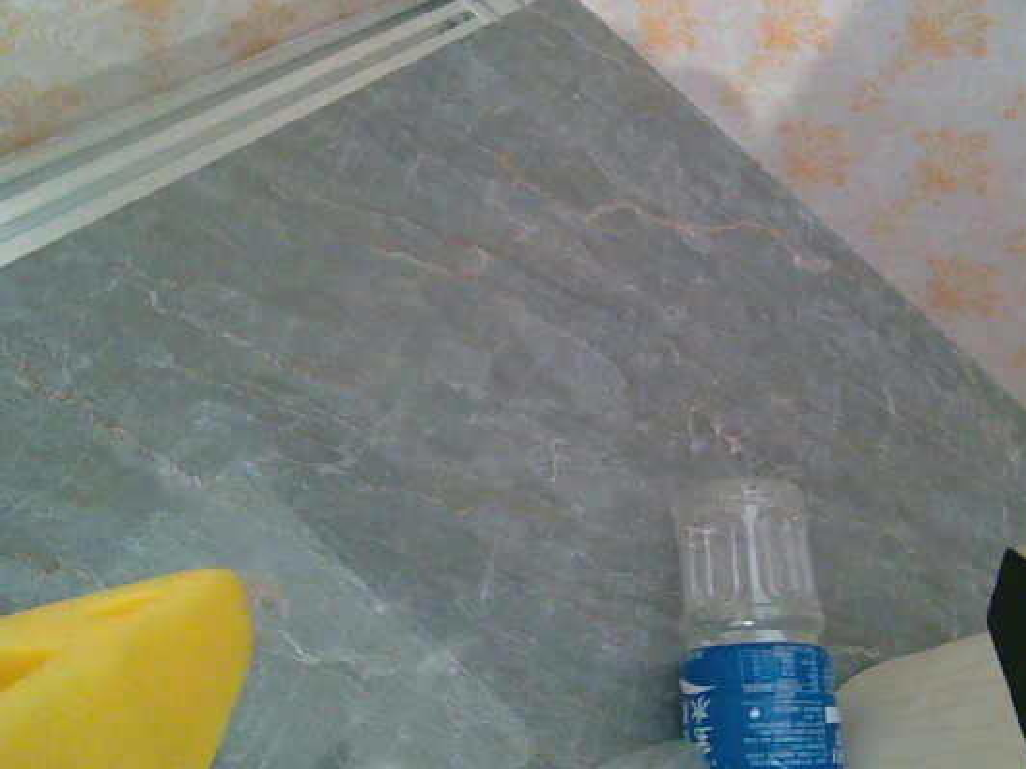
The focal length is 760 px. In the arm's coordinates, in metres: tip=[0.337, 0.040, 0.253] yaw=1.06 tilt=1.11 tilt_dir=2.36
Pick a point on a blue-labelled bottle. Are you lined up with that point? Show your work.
Blue-labelled bottle: pixel (756, 615)
Going straight down, the gripper lands at: (309, 733)
Gap right in the image ≈ 0.163 m
Gap up in the image ≈ 0.045 m
Image right, in the arm's axes = (cos(yaw), sin(yaw)) = (cos(1.06), sin(1.06)) = (0.489, 0.872)
Image up, in the arm's axes = (-sin(yaw), cos(yaw)) = (-0.872, 0.489)
Move = gap right * image right + gap up * image up = 0.163 * (0.489, 0.872) + 0.045 * (-0.872, 0.489) = (0.040, 0.164) m
Goal = tip + move = (0.337, 0.040) + (0.040, 0.164) = (0.377, 0.204) m
Distance to move = sqrt(0.040^2 + 0.164^2) = 0.169 m
Lined up (within 0.02 m)? 0.169 >= 0.02, so no
